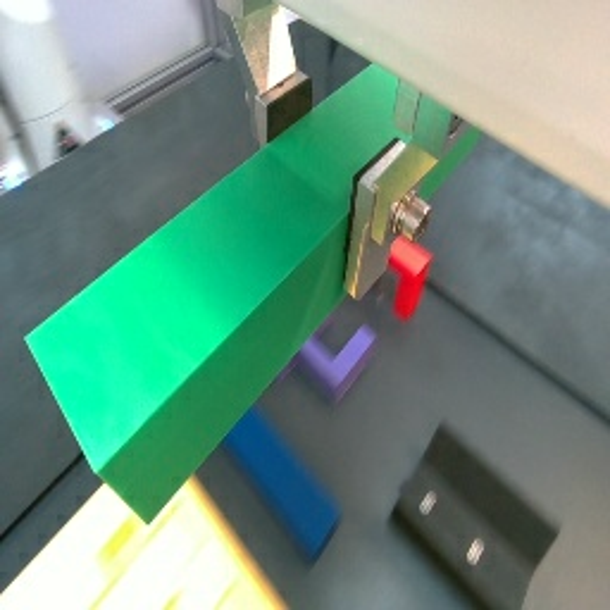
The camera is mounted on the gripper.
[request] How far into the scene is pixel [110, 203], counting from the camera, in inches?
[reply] 16.4 in.
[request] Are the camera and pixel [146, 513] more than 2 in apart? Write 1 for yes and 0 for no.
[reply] 1
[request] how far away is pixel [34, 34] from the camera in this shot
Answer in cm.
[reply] 42.4 cm.
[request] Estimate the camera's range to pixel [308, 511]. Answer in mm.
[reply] 336 mm.
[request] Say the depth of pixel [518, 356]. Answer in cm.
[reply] 45.6 cm.
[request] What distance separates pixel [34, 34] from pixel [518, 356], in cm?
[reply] 63.8 cm.
